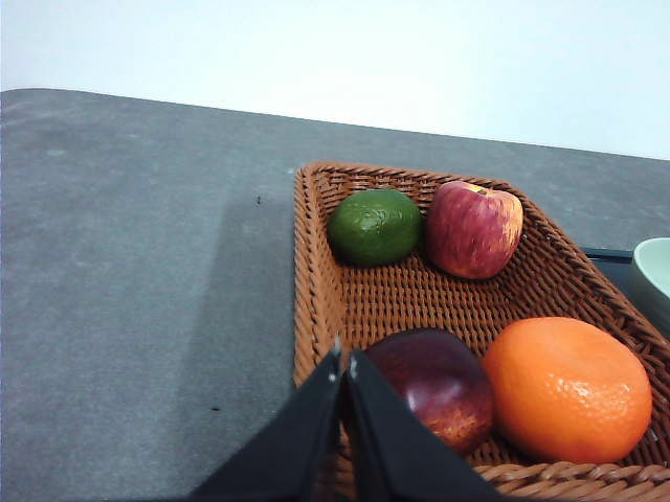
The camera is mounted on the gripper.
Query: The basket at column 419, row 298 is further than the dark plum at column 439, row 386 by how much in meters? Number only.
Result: 0.149
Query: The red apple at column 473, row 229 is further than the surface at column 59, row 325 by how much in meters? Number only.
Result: 0.049
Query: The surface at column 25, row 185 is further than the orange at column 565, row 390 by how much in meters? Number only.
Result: 0.216
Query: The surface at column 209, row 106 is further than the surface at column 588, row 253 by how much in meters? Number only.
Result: 0.235
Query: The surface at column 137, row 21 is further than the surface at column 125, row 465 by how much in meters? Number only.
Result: 0.402
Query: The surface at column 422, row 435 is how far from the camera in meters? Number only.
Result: 0.084
